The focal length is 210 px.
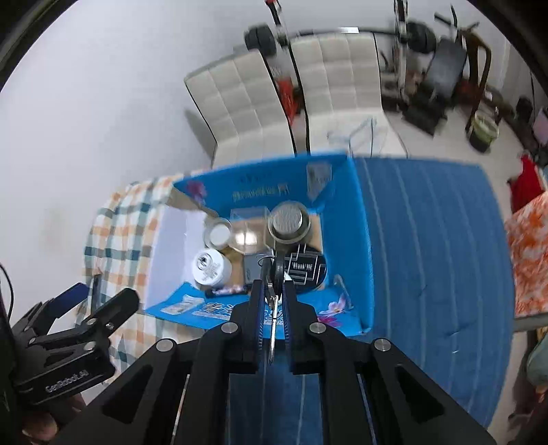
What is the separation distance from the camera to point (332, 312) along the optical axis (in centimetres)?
23.6

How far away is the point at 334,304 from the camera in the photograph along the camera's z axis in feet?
0.821

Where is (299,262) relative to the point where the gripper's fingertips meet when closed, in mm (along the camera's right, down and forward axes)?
(41, 8, 175)

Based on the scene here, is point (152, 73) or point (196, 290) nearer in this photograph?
point (196, 290)

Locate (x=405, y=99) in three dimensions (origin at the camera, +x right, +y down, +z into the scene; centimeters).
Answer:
(109.5, -108.5, 119.6)

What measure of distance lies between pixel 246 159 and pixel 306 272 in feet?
2.404

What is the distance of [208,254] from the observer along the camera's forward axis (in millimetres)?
347

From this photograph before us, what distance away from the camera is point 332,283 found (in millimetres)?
290

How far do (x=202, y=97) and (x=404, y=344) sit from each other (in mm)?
1105

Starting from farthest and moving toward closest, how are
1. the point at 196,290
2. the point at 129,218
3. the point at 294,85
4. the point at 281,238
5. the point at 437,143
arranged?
the point at 294,85
the point at 437,143
the point at 129,218
the point at 196,290
the point at 281,238

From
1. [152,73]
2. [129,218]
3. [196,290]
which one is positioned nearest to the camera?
[196,290]

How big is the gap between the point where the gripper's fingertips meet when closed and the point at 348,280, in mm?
156

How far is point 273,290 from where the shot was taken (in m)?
0.126

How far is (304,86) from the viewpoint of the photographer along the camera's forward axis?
30.04 inches

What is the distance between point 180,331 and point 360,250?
1.139 feet

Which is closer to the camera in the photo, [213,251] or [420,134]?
[213,251]

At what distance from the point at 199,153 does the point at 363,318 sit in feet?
3.888

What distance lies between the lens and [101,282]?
0.463 m

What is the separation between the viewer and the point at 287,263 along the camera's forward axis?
12.25 inches

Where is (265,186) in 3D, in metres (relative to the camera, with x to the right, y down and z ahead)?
(-0.008, -0.076, 0.343)

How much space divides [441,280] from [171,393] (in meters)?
0.373

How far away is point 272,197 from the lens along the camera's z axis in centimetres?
35.9

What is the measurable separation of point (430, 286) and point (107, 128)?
3.325ft

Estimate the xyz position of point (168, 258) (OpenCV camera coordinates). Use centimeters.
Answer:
(-18.1, 4.7, 33.8)

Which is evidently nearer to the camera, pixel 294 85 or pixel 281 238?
pixel 281 238

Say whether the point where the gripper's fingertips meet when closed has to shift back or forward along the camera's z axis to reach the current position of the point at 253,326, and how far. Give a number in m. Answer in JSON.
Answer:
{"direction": "back", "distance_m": 0.051}

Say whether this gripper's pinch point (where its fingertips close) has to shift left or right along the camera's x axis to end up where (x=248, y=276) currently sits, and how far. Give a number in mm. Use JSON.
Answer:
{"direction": "left", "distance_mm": 36}
